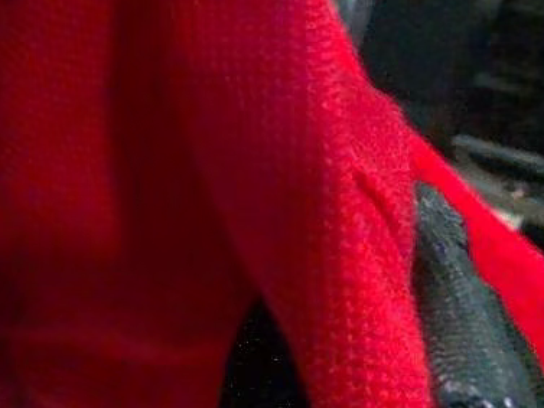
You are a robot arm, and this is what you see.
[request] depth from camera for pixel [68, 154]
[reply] Somewhere near 8.1 centimeters.
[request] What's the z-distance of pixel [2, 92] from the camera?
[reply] It's about 7.8 centimeters away.
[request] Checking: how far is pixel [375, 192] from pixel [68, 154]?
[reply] Straight line: 4.3 centimeters.
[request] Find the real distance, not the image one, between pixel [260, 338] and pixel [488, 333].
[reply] They're about 2.4 centimeters apart.
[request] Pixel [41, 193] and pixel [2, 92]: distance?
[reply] About 1.5 centimeters apart.
